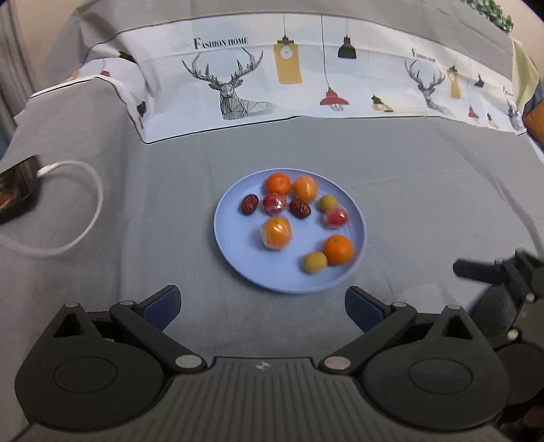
[request] How much distance separates the camera from the grey cloth located at (425, 176), in millimeters?
[reply] The distance from the camera to the grey cloth located at (425, 176) comes out to 425 mm.
[request] Distance of the spot at pixel (339, 99) from the lens, in millimeters?
[reply] Measured from the camera, the spot at pixel (339, 99) is 562 mm away.
[request] I'd like the distance from the camera to the blue plate located at (235, 252). Answer in millimeters.
[reply] From the lens, the blue plate located at (235, 252) is about 312 mm away.
[request] For this image, determine the depth of the spot at pixel (403, 277). Answer in millimeters.
[reply] From where the picture was taken, the spot at pixel (403, 277) is about 304 mm away.
[request] Tell me the distance from the viewpoint to the spot at pixel (292, 33). Answer in millimeters.
[reply] From the lens, the spot at pixel (292, 33) is about 484 mm away.
[request] What's the distance from my viewpoint to the spot at pixel (435, 138), in millimeters?
[reply] From where the picture was taken, the spot at pixel (435, 138) is about 508 mm away.
[request] From the camera, how far is the spot at pixel (307, 52), in millimeters?
[reply] The camera sees the spot at pixel (307, 52) at a depth of 518 mm.
[request] Checking: how far is the spot at pixel (423, 127) from my camera right now, in millimeters?
[reply] Seen from the camera, the spot at pixel (423, 127) lies at a depth of 534 mm.
